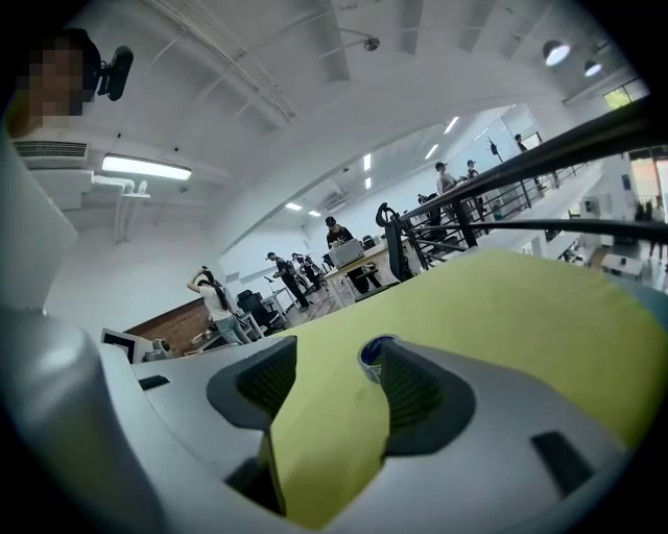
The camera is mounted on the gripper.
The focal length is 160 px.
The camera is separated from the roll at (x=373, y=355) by 293 mm.
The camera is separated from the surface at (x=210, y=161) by 1988 mm.
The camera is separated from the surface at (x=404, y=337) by 323 mm.
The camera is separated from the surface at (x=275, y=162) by 2318 mm.
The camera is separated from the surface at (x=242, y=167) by 2451 mm.
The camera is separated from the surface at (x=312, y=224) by 5579 mm.
